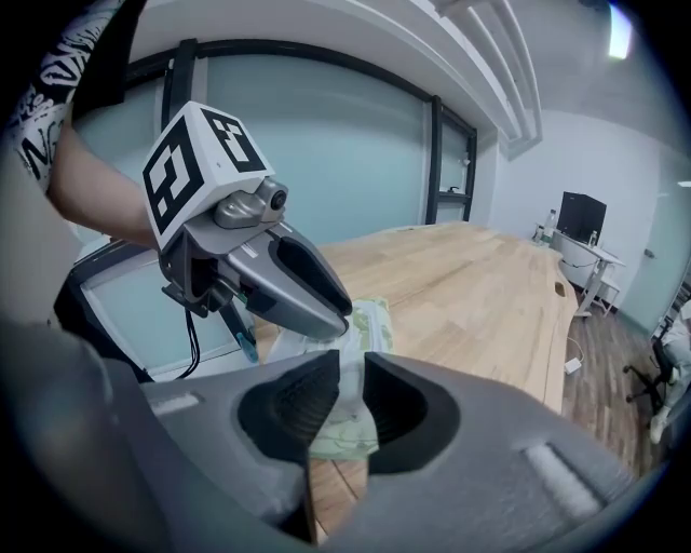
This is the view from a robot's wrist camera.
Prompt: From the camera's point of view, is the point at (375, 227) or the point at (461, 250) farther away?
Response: The point at (375, 227)

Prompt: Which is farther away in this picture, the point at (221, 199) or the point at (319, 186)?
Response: The point at (319, 186)

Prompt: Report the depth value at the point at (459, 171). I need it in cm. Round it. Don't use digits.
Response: One hundred fifty-four centimetres

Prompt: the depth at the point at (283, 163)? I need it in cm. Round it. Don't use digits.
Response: Seventy-two centimetres

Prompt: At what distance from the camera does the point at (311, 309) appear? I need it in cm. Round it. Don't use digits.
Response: Eleven centimetres

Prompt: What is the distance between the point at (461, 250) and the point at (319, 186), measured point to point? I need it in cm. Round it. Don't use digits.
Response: Eighty centimetres

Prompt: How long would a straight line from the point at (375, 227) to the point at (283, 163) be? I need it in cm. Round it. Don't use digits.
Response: Seventy-six centimetres

